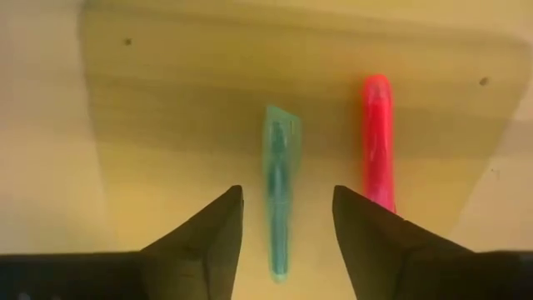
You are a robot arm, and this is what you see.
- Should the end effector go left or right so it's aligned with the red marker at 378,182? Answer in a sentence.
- To reach the red marker at 378,182, the hand has to go right.
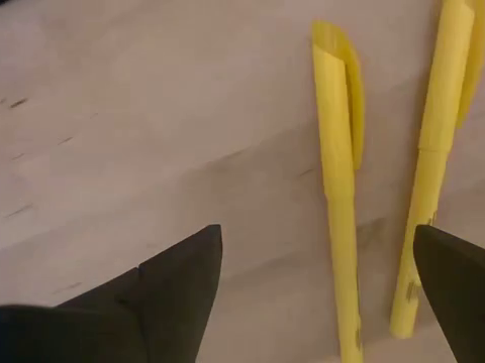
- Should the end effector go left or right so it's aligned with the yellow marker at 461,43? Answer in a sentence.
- To reach the yellow marker at 461,43, the hand has to go right.
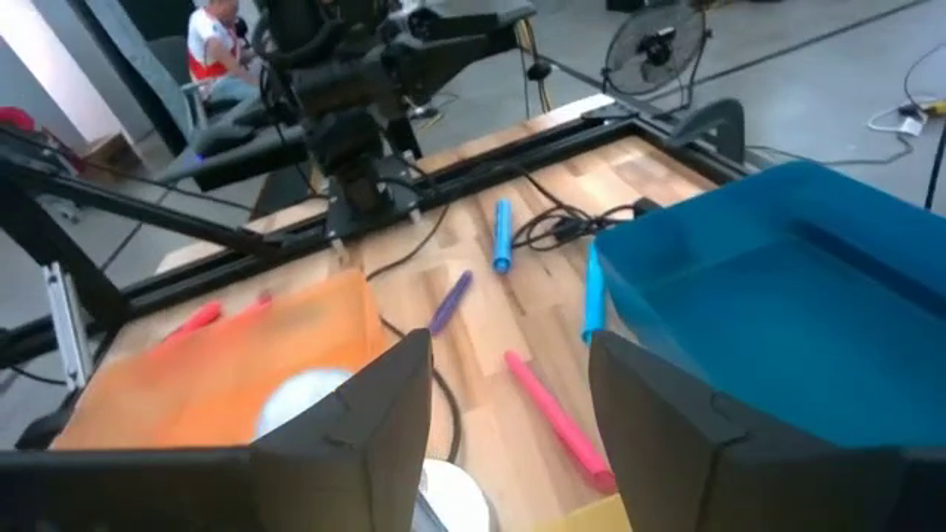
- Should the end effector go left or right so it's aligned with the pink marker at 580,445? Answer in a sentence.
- To reach the pink marker at 580,445, the hand has to go right.
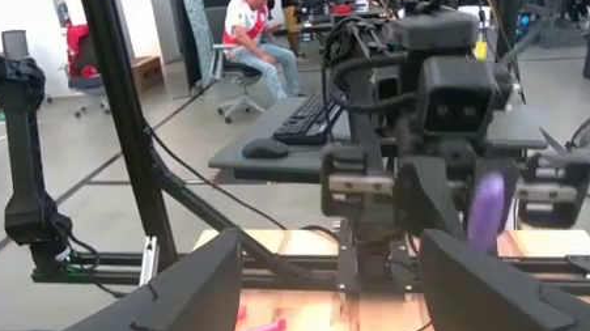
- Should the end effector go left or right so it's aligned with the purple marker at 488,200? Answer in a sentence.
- To reach the purple marker at 488,200, the hand has to go right.
